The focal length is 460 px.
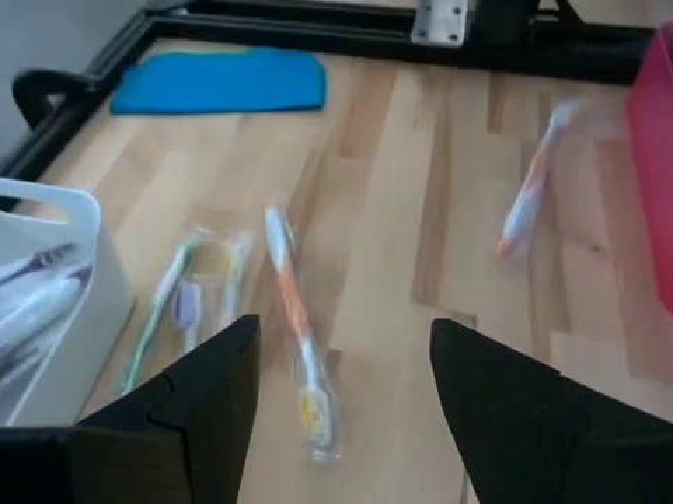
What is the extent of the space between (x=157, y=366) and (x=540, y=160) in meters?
0.32

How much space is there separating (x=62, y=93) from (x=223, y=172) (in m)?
0.18

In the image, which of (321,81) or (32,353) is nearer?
(32,353)

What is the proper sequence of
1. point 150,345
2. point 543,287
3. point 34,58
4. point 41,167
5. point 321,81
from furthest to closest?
1. point 34,58
2. point 321,81
3. point 41,167
4. point 543,287
5. point 150,345

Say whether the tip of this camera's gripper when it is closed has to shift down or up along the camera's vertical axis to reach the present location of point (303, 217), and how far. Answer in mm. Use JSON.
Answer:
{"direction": "up", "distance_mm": 46}

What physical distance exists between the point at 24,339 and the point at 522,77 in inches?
18.13

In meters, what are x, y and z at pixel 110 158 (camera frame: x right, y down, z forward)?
(-0.196, -0.080, 0.378)

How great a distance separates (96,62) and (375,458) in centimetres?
44.3

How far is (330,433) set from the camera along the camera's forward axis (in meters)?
0.24

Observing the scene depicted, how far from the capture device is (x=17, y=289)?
0.771 feet

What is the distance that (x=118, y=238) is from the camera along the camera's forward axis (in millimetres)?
326

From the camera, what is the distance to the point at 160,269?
310 millimetres

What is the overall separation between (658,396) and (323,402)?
189mm

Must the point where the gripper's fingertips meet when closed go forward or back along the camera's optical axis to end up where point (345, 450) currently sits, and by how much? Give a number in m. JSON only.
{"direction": "forward", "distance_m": 0.134}

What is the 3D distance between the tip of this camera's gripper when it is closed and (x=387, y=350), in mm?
176

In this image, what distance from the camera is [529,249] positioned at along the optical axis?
0.33 m

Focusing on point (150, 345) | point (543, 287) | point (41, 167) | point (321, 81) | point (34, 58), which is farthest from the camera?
point (34, 58)

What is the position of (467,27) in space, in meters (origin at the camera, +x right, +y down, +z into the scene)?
(0.127, -0.219, 0.451)

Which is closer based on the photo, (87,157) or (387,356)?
(387,356)

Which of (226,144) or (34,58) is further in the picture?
(34,58)

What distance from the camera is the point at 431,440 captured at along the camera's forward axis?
248 mm

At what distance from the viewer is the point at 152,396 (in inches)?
2.56

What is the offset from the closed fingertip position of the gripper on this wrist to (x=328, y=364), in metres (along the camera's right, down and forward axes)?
(-0.007, 0.048, 0.163)

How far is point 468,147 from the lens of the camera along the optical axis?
1.273 feet

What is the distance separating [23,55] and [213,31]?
2.15 metres

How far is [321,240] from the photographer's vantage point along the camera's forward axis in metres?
0.33

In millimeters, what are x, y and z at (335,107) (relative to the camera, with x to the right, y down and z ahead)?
(-1, -134, 421)
